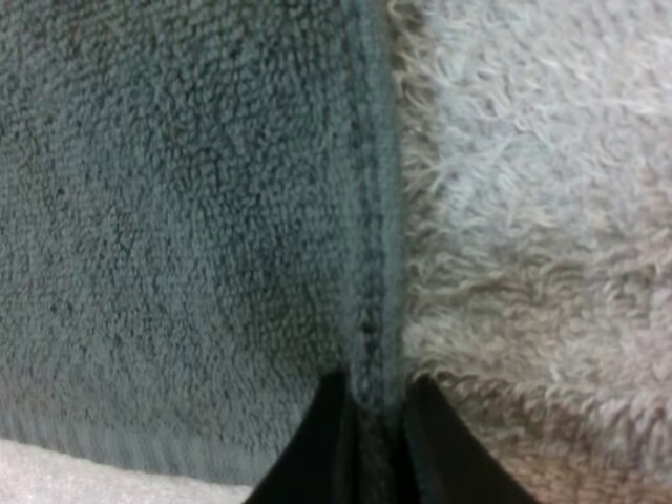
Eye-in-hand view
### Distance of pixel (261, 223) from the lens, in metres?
0.12 metres.

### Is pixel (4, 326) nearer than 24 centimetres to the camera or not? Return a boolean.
True

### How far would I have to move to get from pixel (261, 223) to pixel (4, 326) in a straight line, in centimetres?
9 centimetres.

